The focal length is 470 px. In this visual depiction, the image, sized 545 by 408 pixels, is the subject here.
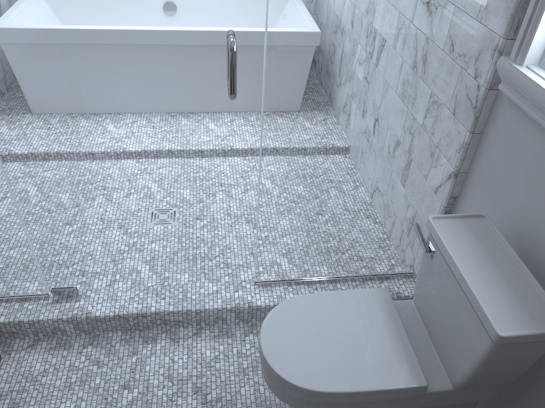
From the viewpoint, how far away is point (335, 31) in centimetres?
482

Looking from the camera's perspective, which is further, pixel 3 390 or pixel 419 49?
pixel 419 49

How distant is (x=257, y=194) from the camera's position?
12.6ft

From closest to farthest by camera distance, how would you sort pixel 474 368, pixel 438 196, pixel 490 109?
pixel 474 368
pixel 490 109
pixel 438 196

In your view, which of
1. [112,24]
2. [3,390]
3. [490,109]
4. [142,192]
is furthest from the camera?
[112,24]

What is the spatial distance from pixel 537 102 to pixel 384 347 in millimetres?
802

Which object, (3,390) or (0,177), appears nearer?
(3,390)

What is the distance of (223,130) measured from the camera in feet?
13.8

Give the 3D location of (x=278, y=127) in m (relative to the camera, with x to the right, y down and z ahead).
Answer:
(0.06, -0.72, 4.39)

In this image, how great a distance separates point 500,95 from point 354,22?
3.35m

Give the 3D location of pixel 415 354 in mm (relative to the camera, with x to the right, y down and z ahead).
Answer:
(413, 435, 1364)

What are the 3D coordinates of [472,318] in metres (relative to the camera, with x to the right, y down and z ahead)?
(0.52, 0.30, 1.23)

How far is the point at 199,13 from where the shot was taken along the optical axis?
15.8 ft

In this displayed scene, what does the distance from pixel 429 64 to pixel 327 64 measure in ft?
4.13

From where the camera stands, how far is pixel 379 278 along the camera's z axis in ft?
6.79

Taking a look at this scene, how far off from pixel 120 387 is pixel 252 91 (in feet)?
10.6

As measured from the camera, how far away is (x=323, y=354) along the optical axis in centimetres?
134

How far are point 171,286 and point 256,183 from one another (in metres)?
1.14

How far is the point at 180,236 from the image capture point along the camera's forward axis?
11.3 feet

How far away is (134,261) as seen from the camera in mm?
3315

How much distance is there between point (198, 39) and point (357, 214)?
211 cm

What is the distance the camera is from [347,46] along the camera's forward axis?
4.61 meters

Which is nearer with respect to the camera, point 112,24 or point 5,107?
point 5,107
